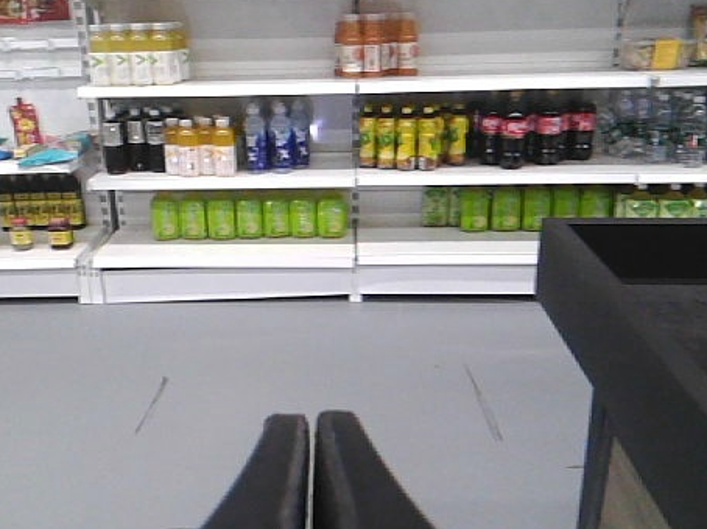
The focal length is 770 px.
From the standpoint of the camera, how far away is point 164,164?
2.552 metres

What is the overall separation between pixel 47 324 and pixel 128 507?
1.023 metres

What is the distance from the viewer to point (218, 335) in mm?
2320

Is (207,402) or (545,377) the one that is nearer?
(207,402)

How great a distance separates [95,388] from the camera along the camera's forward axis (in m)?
2.014

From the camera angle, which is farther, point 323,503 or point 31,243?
point 31,243

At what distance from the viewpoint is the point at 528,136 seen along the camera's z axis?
255.0 centimetres

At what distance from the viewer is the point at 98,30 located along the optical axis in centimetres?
233.9

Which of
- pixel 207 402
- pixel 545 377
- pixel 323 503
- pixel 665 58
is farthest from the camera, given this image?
pixel 665 58

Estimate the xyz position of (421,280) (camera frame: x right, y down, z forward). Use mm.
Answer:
(219, 54, 2534)

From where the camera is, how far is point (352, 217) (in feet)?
9.244

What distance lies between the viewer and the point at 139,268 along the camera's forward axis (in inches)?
98.78

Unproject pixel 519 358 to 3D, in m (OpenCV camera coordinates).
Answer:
(0.463, 0.266, 2.194)

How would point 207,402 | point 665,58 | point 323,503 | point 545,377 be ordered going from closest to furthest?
point 323,503 → point 207,402 → point 545,377 → point 665,58

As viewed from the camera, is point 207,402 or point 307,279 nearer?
point 207,402

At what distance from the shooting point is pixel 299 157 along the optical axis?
2.570 m

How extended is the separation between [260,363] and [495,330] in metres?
0.728

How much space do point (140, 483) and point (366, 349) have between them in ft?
2.663

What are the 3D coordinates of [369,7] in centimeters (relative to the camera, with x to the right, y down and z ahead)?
(5.1, -85.3, 258.0)

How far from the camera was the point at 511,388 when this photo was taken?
2033 millimetres

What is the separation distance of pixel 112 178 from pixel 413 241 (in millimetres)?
1028

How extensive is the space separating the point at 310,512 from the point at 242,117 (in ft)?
8.568

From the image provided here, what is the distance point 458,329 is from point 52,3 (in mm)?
1716
